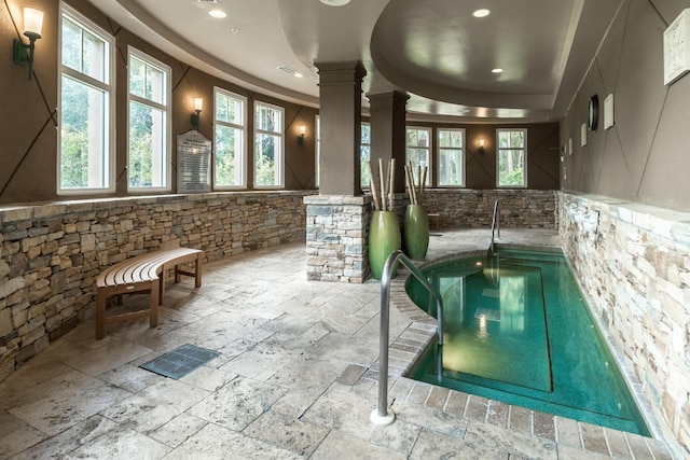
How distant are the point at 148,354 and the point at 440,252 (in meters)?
4.85

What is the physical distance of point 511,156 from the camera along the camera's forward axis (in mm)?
11039

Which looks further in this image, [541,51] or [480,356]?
[541,51]

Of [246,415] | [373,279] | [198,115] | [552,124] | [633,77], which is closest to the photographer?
[246,415]

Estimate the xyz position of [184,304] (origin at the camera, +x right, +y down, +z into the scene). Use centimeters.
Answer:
(-160, 75, 400)

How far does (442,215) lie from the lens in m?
11.0

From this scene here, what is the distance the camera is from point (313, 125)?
885 centimetres

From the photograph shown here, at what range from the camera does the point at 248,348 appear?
2924mm

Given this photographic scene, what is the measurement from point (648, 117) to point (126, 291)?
4.11 metres

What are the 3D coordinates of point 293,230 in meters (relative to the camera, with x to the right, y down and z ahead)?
(-1.08, 0.00, 8.41)

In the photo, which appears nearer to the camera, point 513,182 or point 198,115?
point 198,115

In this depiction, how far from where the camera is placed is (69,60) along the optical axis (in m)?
3.93

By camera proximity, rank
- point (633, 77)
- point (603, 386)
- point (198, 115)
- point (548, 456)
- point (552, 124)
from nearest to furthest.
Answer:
point (548, 456)
point (603, 386)
point (633, 77)
point (198, 115)
point (552, 124)

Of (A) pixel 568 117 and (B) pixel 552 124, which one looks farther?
(B) pixel 552 124

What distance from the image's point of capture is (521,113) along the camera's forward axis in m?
8.67

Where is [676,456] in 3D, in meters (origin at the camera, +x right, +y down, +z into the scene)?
(1.45, 0.99, 1.75)

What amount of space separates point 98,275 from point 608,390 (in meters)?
4.20

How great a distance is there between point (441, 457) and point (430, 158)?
32.9ft

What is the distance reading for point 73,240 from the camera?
11.2 ft

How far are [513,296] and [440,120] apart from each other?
693 cm

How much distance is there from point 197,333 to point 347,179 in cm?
264

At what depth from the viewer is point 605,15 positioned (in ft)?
12.1

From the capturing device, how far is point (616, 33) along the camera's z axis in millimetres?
3707
